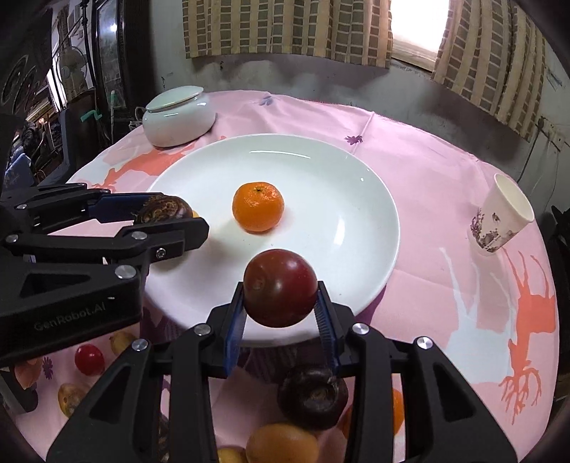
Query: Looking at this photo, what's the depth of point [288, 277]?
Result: 3.7 in
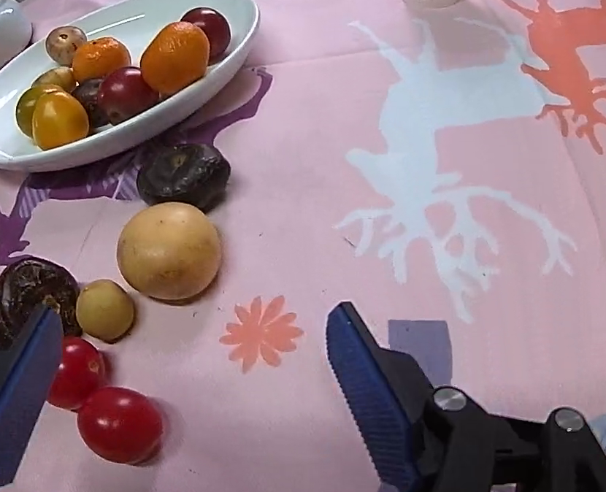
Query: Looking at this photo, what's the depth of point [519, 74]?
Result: 9.5 in
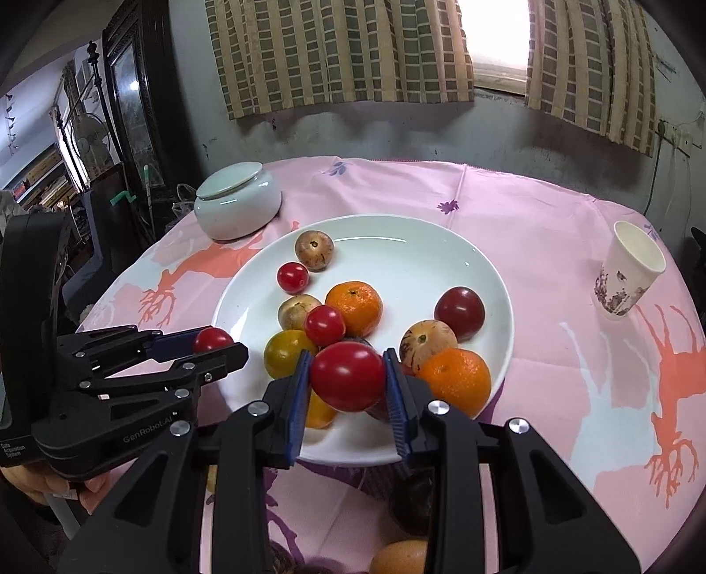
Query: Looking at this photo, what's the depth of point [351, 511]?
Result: 5.1 in
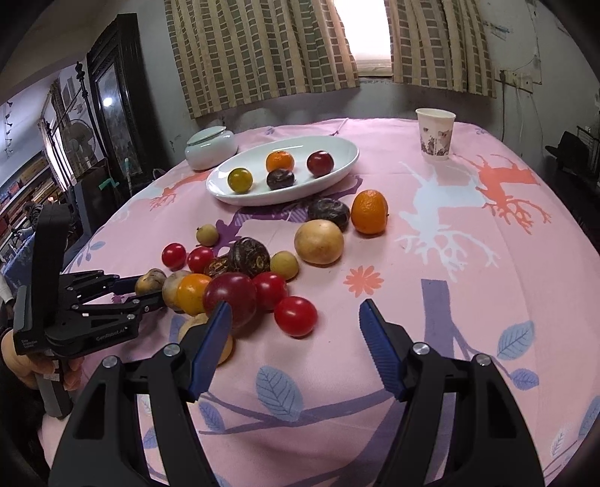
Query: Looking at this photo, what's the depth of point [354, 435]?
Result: 3.8 in
